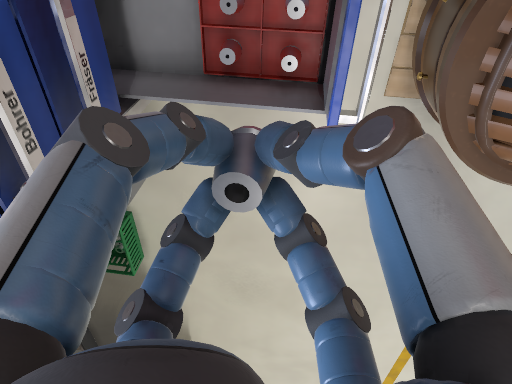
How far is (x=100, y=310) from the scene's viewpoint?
2045mm

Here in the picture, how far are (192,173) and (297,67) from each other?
32.86 inches

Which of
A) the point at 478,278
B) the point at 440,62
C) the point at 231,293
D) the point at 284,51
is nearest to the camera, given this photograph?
the point at 478,278

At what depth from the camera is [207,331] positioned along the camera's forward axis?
6.644ft

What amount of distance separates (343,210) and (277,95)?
88.8 centimetres

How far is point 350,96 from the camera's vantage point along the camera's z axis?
1021 millimetres

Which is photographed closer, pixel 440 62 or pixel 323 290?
pixel 323 290

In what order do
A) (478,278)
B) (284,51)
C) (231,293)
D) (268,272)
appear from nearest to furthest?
(478,278) < (284,51) < (268,272) < (231,293)

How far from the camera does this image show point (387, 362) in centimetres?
196.2

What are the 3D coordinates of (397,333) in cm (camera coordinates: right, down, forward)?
(74.5, 74.5, 176.5)

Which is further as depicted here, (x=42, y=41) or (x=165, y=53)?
(x=165, y=53)

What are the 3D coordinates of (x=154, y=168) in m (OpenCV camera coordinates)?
(-0.033, -0.008, 0.109)

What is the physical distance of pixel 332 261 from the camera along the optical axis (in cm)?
15.9

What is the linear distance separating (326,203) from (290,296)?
2.087 ft

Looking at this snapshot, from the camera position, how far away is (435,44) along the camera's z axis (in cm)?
75.1

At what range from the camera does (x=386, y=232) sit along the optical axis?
73mm

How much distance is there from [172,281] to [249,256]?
141.7 centimetres

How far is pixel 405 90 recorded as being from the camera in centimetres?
98.3

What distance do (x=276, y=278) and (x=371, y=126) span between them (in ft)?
5.198

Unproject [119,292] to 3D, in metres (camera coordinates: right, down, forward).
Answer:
(-0.769, 0.567, 1.889)

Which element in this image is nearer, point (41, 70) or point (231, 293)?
point (41, 70)

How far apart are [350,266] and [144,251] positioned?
97.3 centimetres

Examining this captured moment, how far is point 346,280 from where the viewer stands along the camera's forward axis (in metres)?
1.556
